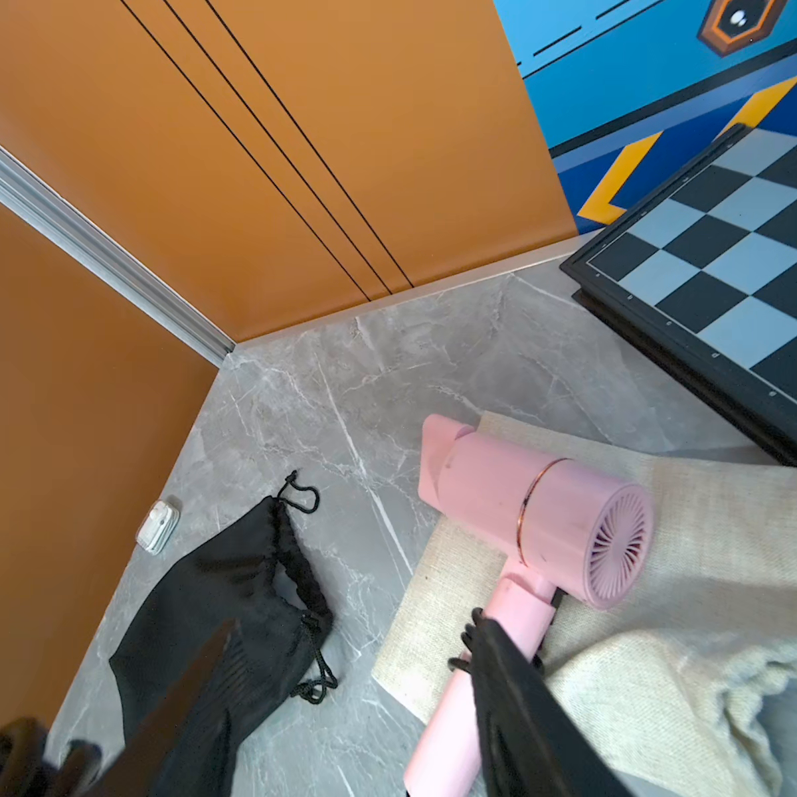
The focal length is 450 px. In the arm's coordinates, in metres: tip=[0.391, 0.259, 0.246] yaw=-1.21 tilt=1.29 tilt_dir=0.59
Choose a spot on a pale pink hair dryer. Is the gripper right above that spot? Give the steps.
Pale pink hair dryer: pixel (567, 519)
Spot straight below the gripper: (626, 757)
Error right in the image ≈ 0.019 m (as if seen from straight overhead; perspective puts the point's pixel left of the landing spot)
Error up in the image ≈ 0.086 m
Image right, in the arm's axes = (cos(yaw), sin(yaw)) = (cos(-1.21), sin(-1.21)) = (0.353, -0.936)
Image up, in the arm's axes = (-sin(yaw), cos(yaw)) = (0.936, 0.353)
Move = error right · image right + error up · image up = 0.019 · (0.353, -0.936) + 0.086 · (0.936, 0.353) = (0.087, 0.013) m
Target = tip + move = (0.391, 0.259) + (0.087, 0.013) = (0.478, 0.272) m
Length of the move = √(0.087² + 0.013²) = 0.088 m
Lined up (within 0.02 m)? 0.088 ≥ 0.02, so no
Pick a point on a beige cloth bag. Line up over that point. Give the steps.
Beige cloth bag: pixel (771, 593)
Spot straight below the gripper: (626, 757)
Error right in the image ≈ 0.088 m
Error up in the image ≈ 0.054 m
Image right, in the arm's axes = (cos(yaw), sin(yaw)) = (cos(-1.21), sin(-1.21)) = (0.353, -0.936)
Image up, in the arm's axes = (-sin(yaw), cos(yaw)) = (0.936, 0.353)
Move = error right · image right + error up · image up = 0.088 · (0.353, -0.936) + 0.054 · (0.936, 0.353) = (0.082, -0.063) m
Target = tip + move = (0.391, 0.259) + (0.082, -0.063) = (0.473, 0.196) m
Length of the move = √(0.082² + (-0.063)²) = 0.103 m
Already lined up (within 0.02 m)? 0.103 ≥ 0.02, so no
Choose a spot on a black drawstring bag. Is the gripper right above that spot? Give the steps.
Black drawstring bag: pixel (218, 585)
Spot straight below the gripper: (626, 757)
Error right in the image ≈ -0.314 m
Error up in the image ≈ 0.137 m
Image right, in the arm's axes = (cos(yaw), sin(yaw)) = (cos(-1.21), sin(-1.21)) = (0.353, -0.936)
Image up, in the arm's axes = (-sin(yaw), cos(yaw)) = (0.936, 0.353)
Move = error right · image right + error up · image up = -0.314 · (0.353, -0.936) + 0.137 · (0.936, 0.353) = (0.017, 0.342) m
Target = tip + move = (0.391, 0.259) + (0.017, 0.342) = (0.408, 0.601) m
Length of the move = √(0.017² + 0.342²) = 0.342 m
Lined up (within 0.02 m)? 0.342 ≥ 0.02, so no
